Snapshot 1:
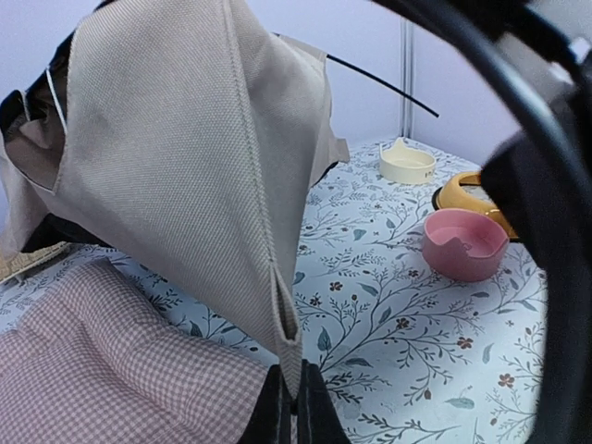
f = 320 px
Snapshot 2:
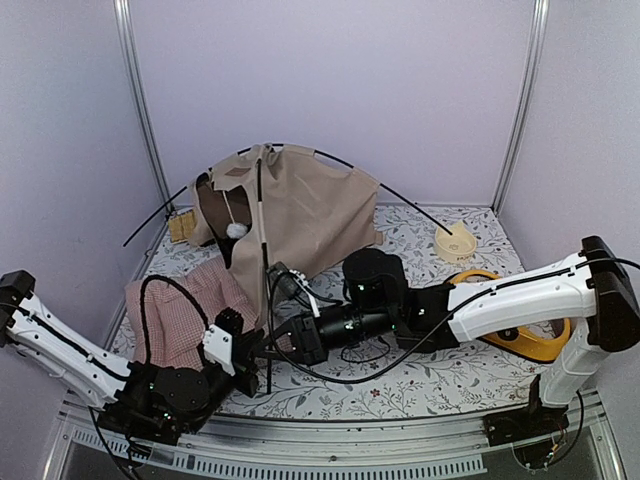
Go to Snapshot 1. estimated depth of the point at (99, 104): 92 mm
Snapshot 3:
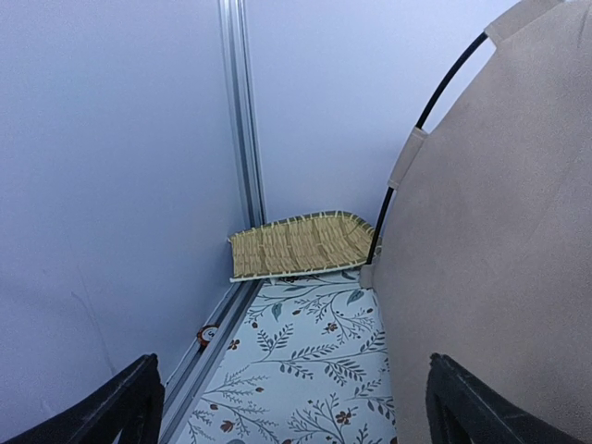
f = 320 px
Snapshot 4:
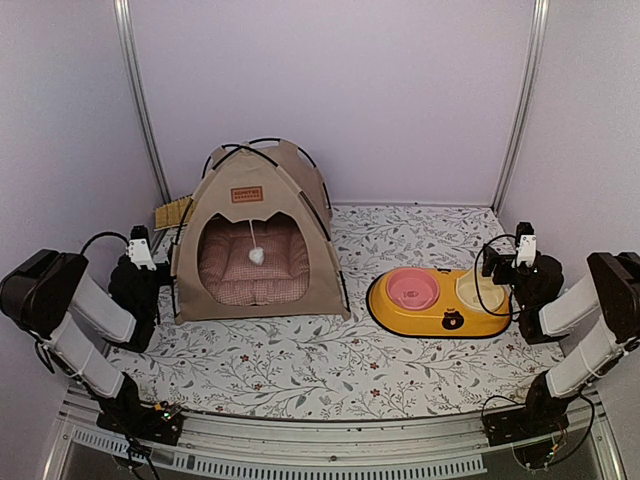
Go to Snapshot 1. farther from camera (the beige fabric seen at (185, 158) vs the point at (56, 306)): the point at (56, 306)
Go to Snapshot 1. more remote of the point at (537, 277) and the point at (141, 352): the point at (537, 277)
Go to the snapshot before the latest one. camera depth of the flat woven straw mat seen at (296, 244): 481 mm
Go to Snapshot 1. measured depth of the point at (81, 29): 83 mm
